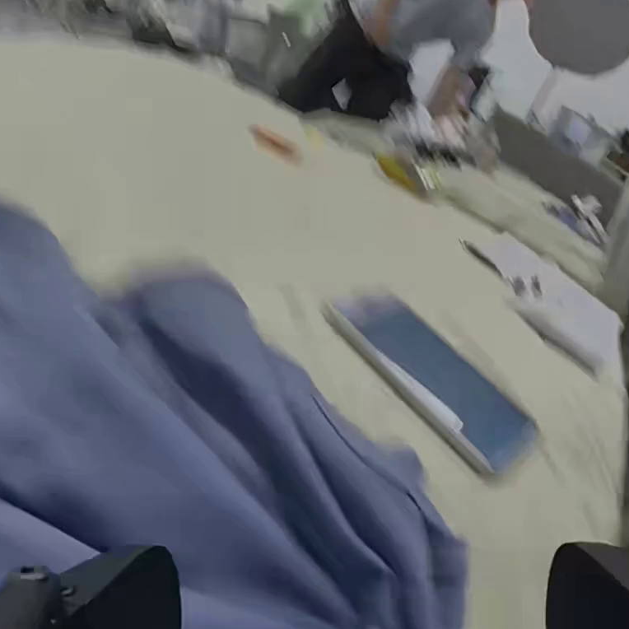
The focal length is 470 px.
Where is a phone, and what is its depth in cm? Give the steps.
Pixel: (458, 403)
Opposite edges: (346, 300), (518, 457)
Apparent size = √((518 - 346)² + (457 - 300)²) = 233 px
Real size ≈ 15.6 cm
Depth = focal length × real size / apparent size = 470 × 15.6 / 233 = 31.5 cm
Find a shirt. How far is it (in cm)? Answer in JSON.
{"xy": [448, 3], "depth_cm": 159.9}
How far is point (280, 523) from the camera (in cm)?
16.6
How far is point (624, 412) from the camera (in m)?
0.408
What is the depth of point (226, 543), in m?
0.149
